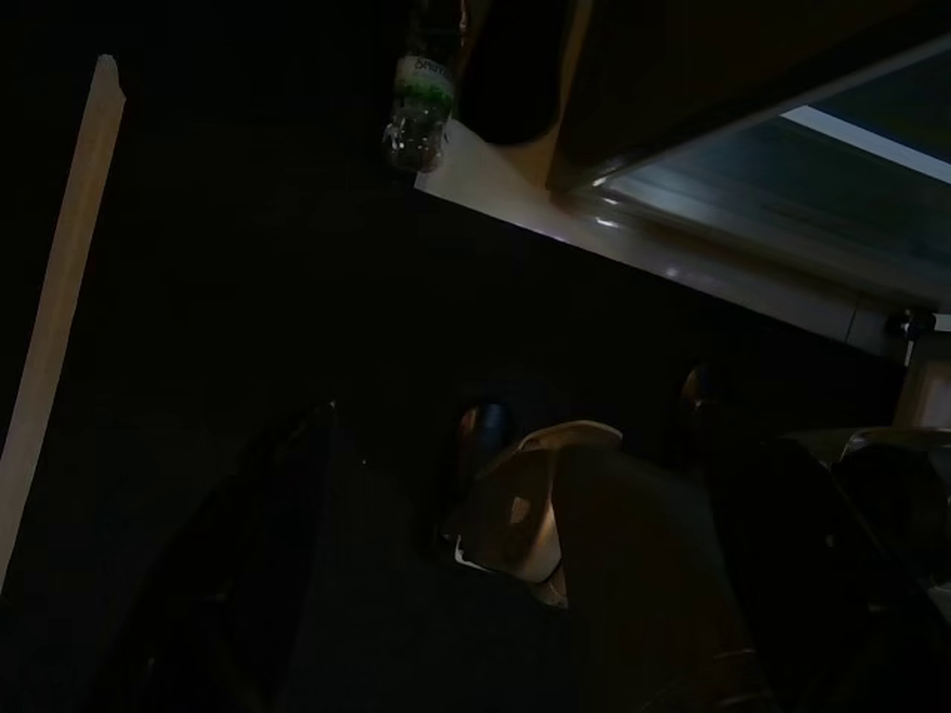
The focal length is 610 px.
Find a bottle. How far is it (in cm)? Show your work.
Position in the image: (424, 89)
Opposite edges: (396, 78), (453, 88)
Size in the image = sqrt((453 - 396)^2 + (88 - 78)^2) = 58 px
Real size: about 4.8 cm
Depth = focal length * real size / size in the image = 610 * 4.8 / 58 = 50.5 cm
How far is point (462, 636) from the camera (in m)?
0.633
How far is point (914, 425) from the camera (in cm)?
62.0
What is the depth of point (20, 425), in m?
0.510
